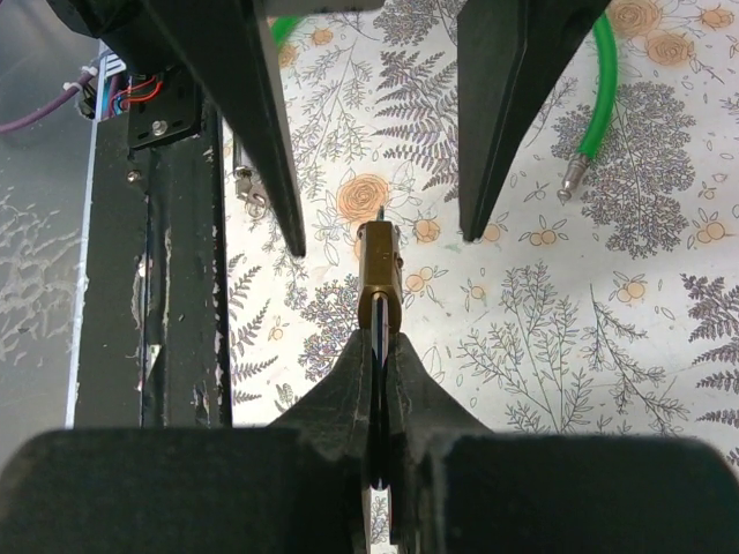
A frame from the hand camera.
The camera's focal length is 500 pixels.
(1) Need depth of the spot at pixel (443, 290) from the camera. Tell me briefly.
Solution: The spot at pixel (443, 290) sits about 327 mm away.
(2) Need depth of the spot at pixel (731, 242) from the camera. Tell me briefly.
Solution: The spot at pixel (731, 242) sits about 286 mm away.
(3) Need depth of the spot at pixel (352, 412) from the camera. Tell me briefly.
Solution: The spot at pixel (352, 412) sits about 87 mm away.
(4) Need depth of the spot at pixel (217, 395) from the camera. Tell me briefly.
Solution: The spot at pixel (217, 395) sits about 346 mm away.
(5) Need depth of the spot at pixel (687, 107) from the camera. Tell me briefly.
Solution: The spot at pixel (687, 107) sits about 323 mm away.
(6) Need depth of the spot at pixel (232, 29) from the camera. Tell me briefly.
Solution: The spot at pixel (232, 29) sits about 106 mm away.
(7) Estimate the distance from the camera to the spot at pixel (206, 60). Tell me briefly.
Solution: Around 111 mm.
